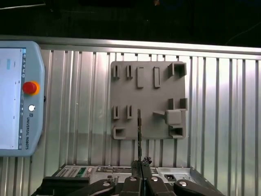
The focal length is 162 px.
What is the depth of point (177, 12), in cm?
129.2
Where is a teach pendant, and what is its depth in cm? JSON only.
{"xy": [16, 98], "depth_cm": 40.9}
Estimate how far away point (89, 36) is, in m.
1.263
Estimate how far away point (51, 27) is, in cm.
126.1
